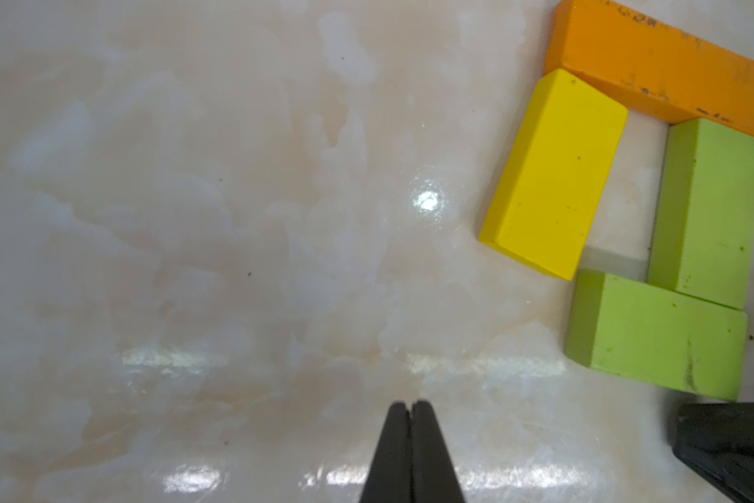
- Should you shift left or right to be lined up with the lime green block near (645,333)?
- From what I can see, right.
- Distance, please: fingertips to the orange block near (653,67). (in millimeters) Roughly is fine.
- Roughly 136 mm.
- How far away along the pointing direction is the lime green block near (645,333) from the gripper fingertips? (in millimeters) Roughly is fine.
- Around 40 mm to go.
